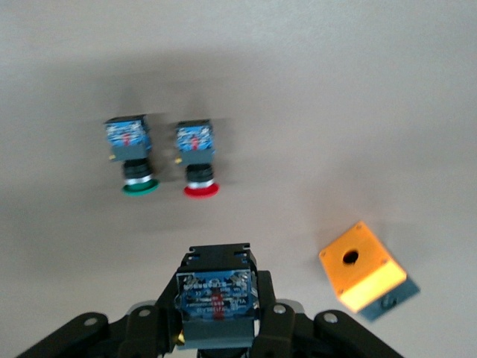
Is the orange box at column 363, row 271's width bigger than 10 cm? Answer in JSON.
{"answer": false}
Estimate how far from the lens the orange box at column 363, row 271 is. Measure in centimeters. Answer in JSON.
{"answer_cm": 31.7}
